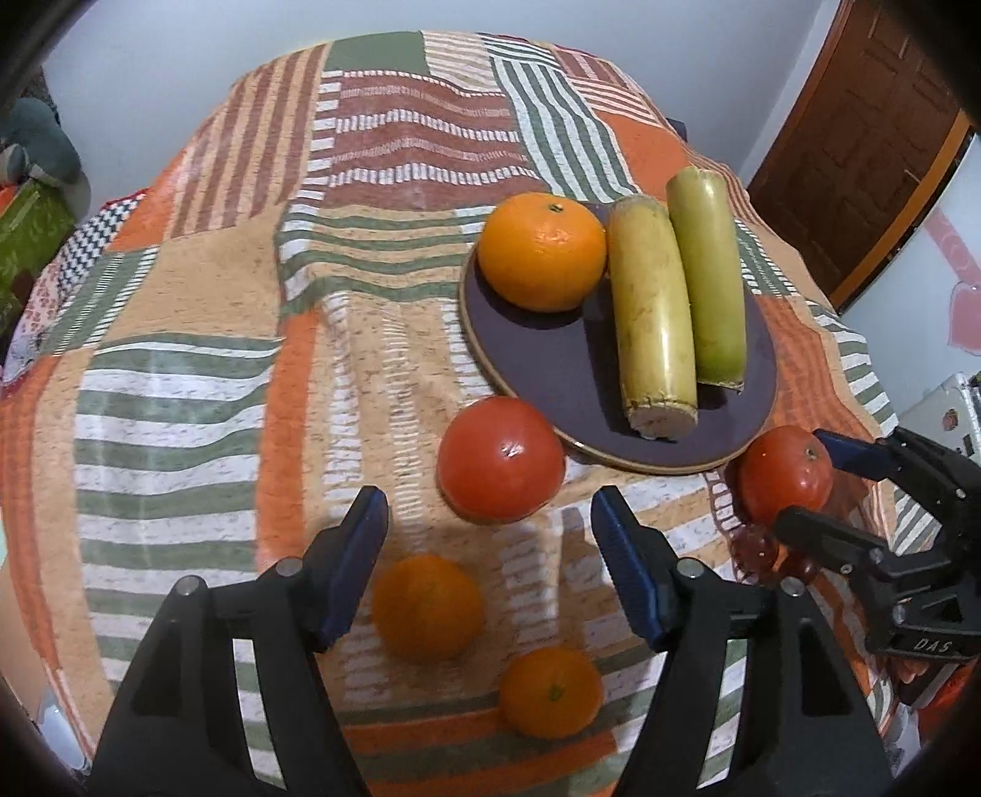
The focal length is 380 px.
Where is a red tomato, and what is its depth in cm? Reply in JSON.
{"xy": [500, 457], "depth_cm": 11.8}
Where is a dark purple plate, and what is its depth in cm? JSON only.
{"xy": [552, 374], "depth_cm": 16.9}
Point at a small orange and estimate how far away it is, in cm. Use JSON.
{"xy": [428, 606], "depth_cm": 10.1}
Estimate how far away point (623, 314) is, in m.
0.15
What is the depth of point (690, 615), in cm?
5.8
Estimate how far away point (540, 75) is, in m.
0.34
